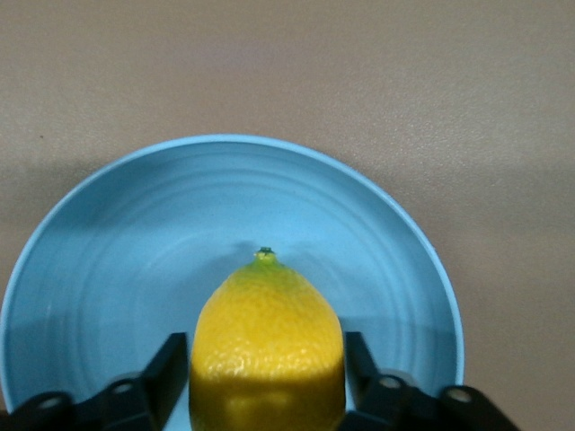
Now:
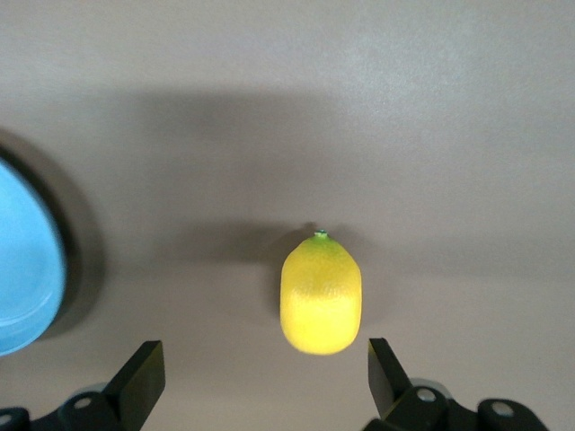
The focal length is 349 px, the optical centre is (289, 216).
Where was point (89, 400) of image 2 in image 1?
on the gripper
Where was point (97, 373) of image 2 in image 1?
out of view
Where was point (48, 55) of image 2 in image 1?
[457, 43]
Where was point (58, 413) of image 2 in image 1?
on the gripper
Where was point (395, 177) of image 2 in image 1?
out of view
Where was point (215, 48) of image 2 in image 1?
out of view
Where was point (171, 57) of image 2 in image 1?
out of view
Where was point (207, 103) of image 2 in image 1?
out of view
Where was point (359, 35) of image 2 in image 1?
out of view
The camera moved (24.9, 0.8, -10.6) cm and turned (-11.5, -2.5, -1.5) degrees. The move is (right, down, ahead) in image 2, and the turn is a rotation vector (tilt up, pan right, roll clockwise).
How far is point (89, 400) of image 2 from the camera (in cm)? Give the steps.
Same point in image 1: it moves with the camera, so can't triangulate
Estimated depth ≈ 10.3 cm
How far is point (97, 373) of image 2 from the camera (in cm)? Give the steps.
Same point in image 1: out of view, so can't triangulate
Estimated depth ≈ 32.7 cm
